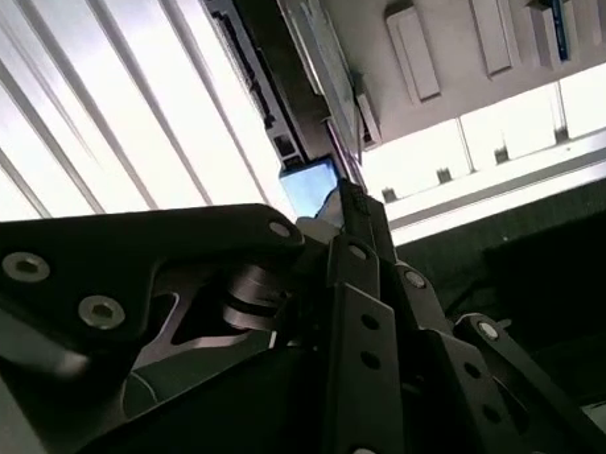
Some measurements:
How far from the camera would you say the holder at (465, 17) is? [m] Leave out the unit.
0.301
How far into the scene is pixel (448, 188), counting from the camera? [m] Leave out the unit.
0.363
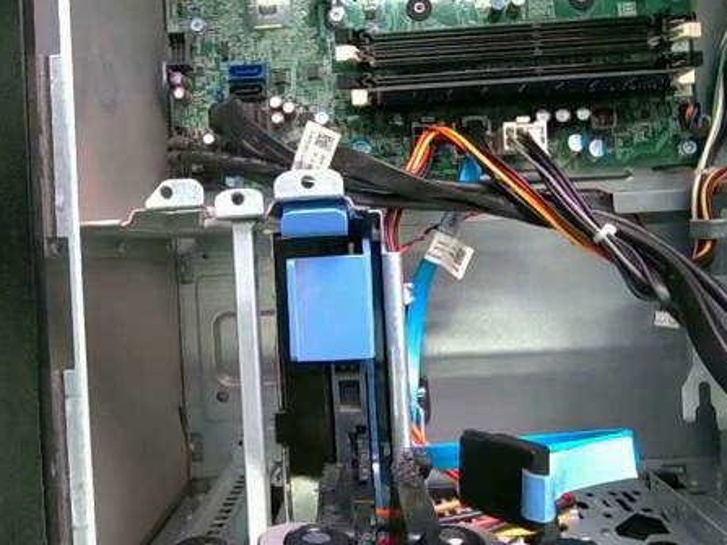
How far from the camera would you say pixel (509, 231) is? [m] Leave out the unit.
0.319
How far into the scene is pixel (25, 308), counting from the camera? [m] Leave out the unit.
0.146
